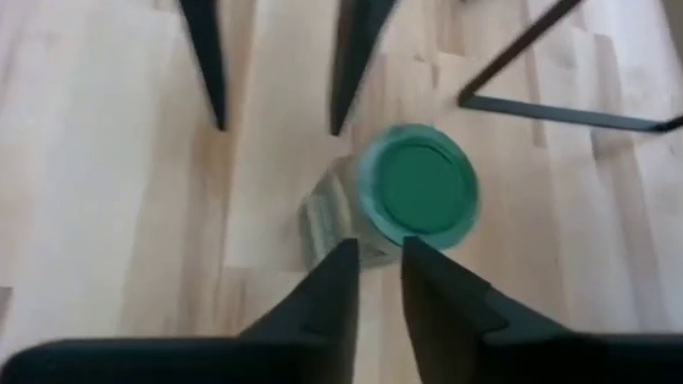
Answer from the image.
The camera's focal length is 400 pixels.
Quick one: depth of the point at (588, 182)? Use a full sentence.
The depth of the point at (588, 182) is 11.7 in.

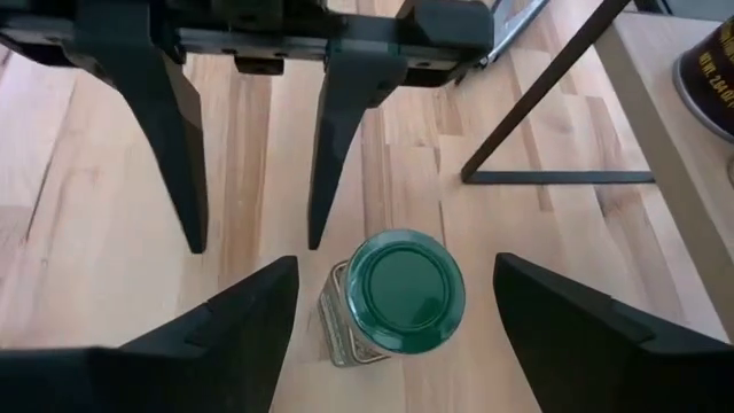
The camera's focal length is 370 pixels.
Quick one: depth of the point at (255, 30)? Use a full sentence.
The depth of the point at (255, 30) is 5.6 in.

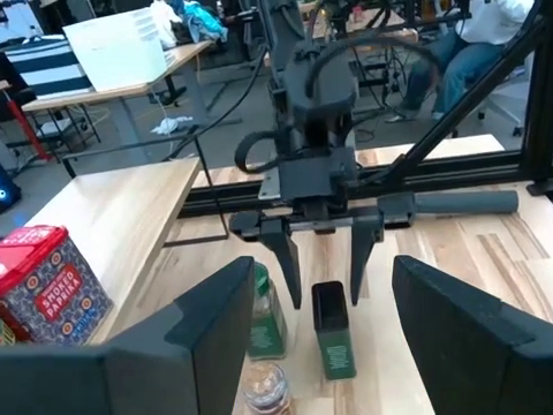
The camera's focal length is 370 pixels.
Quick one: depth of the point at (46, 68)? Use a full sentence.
The depth of the point at (46, 68) is 92.2 in.

